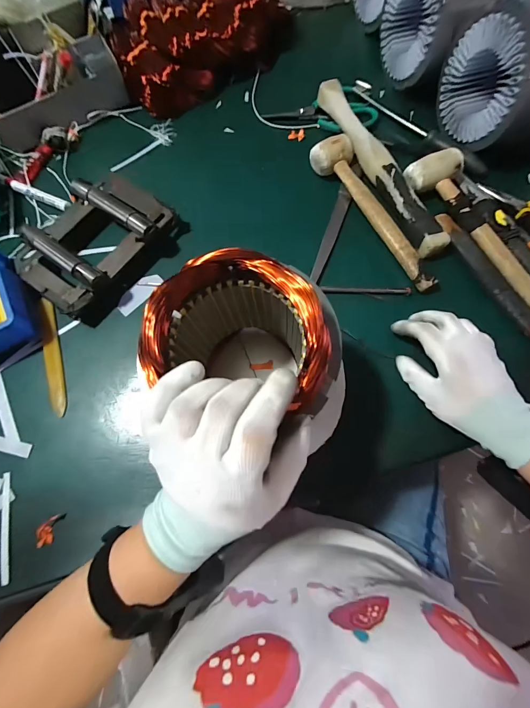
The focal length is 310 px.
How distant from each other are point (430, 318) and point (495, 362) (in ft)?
0.252

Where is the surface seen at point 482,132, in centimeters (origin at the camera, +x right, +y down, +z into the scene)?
(31.2, -31.8, 44.3)

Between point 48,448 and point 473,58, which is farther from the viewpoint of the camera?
point 473,58

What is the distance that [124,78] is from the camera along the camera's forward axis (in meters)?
0.515

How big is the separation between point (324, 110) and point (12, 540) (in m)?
0.727

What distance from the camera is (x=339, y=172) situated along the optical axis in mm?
454

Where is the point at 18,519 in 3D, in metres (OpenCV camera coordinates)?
(-0.275, 0.183, 0.351)

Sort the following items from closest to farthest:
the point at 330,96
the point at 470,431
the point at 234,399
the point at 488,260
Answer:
1. the point at 234,399
2. the point at 470,431
3. the point at 488,260
4. the point at 330,96

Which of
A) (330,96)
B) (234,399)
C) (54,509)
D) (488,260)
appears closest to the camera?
(234,399)

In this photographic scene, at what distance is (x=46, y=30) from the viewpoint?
0.463 meters

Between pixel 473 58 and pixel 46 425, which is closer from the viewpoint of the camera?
pixel 46 425

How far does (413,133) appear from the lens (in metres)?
0.497

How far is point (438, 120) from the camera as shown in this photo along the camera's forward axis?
501 mm

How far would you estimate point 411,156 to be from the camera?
19.75 inches

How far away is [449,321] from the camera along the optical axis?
339mm

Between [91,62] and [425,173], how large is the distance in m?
0.533

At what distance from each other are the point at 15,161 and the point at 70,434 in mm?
476

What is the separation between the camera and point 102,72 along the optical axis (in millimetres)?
494

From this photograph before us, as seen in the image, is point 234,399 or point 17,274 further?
point 17,274

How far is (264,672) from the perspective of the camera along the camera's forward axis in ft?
0.668

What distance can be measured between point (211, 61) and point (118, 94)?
16.8 centimetres

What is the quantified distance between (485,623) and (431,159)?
119.4 cm

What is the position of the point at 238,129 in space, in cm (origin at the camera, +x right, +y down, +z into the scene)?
(-4.5, -38.3, 52.4)
